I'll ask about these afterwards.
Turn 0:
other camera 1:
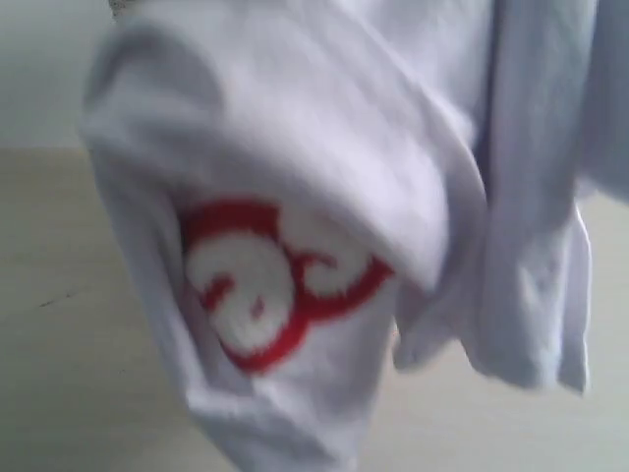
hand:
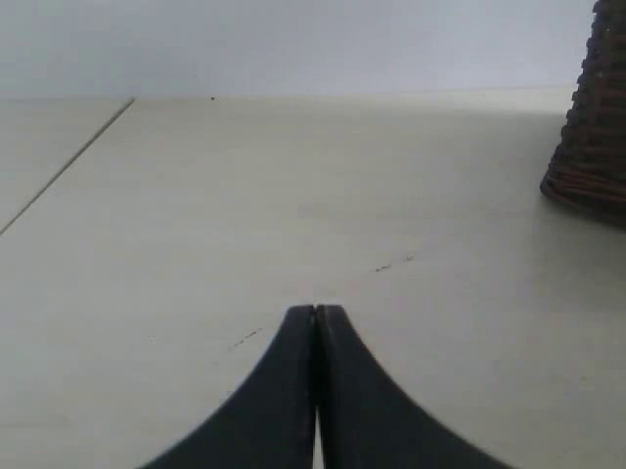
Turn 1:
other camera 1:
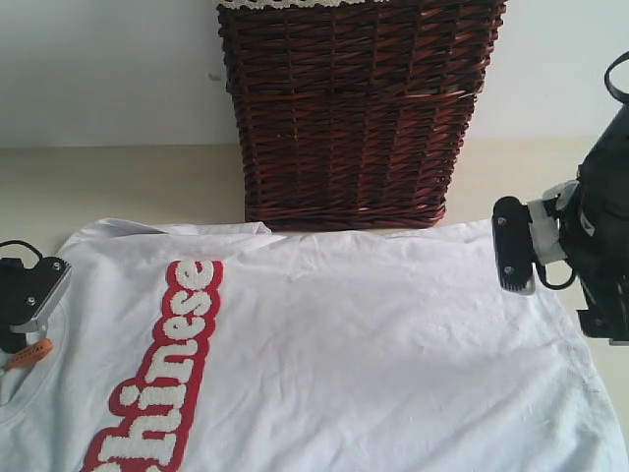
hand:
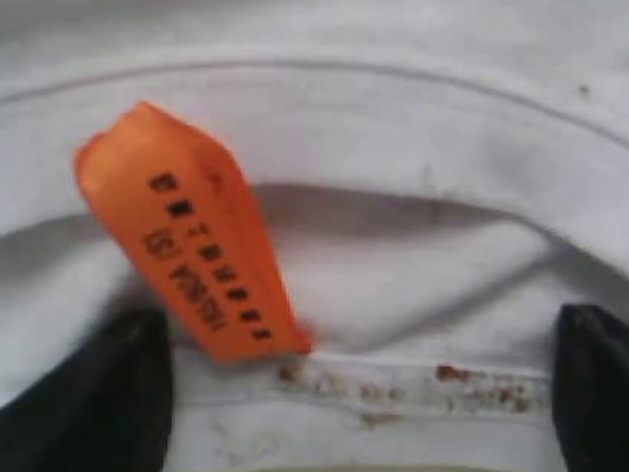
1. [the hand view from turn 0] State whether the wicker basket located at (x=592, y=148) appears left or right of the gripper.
Right
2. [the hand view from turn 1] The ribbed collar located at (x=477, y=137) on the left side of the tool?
No
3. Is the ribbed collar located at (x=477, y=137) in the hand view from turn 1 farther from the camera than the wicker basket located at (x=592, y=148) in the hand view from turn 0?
No
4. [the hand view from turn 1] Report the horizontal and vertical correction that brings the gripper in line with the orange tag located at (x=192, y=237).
Left: 22 mm, then up: 29 mm
